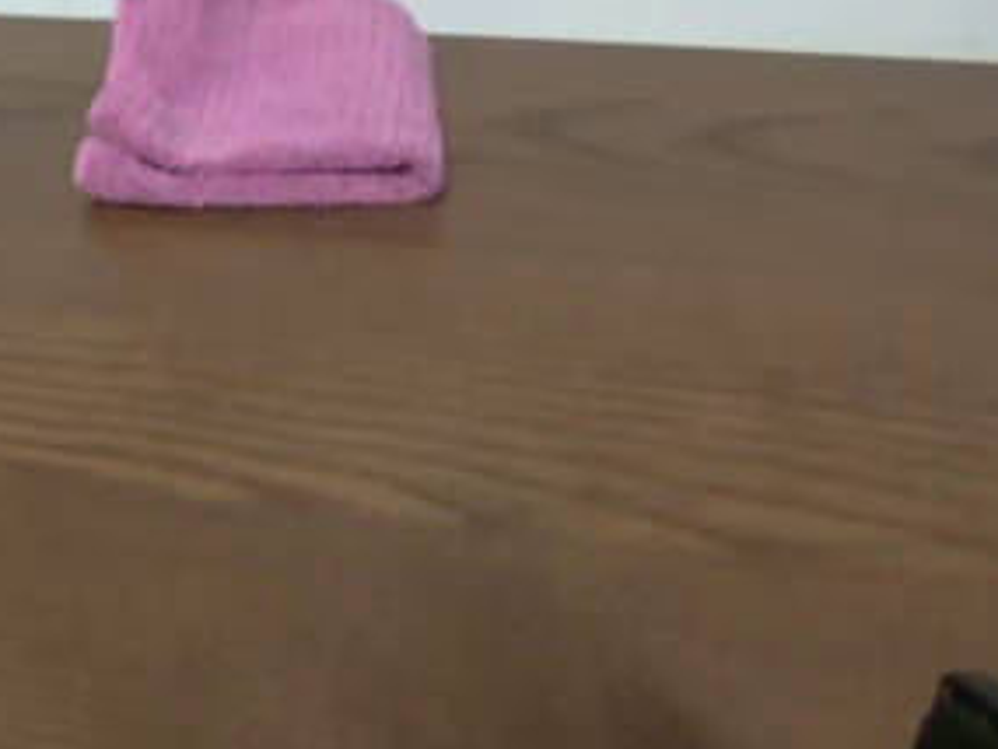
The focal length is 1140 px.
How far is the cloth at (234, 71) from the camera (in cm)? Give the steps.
Actual size ~ 13.5 cm
Endpoints: (110, 71), (428, 71)
Size in the image = 428 - 110 = 318 px
Distance from the camera = focal length * actual size / size in the image = 1140 * 13.5 / 318 = 48.4 cm
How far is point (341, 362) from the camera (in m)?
0.390
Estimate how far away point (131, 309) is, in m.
0.417
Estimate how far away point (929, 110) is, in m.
0.536
